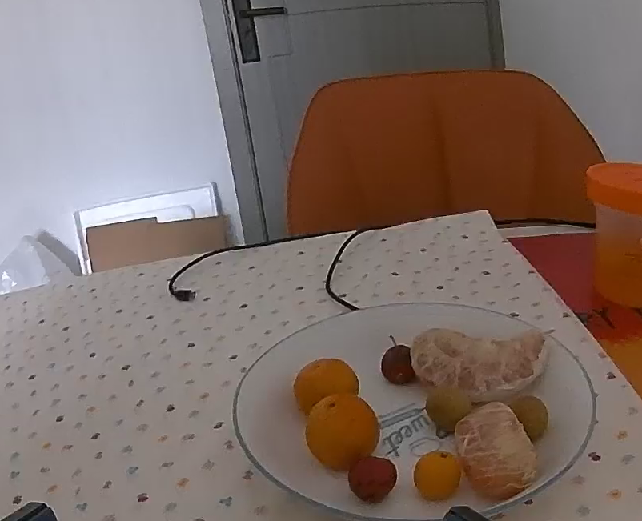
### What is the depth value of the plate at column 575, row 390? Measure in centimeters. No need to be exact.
Somewhere near 32 cm.

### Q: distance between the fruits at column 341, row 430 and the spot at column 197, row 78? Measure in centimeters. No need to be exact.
It comes to 162 cm.

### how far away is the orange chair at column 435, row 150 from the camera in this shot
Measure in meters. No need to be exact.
The orange chair at column 435, row 150 sits about 0.87 m away.

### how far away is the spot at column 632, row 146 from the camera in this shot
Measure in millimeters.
Estimated at 1172 mm.

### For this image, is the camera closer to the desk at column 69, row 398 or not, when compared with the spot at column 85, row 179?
yep

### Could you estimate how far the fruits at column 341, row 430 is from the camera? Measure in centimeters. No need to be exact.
The camera is 31 cm from the fruits at column 341, row 430.

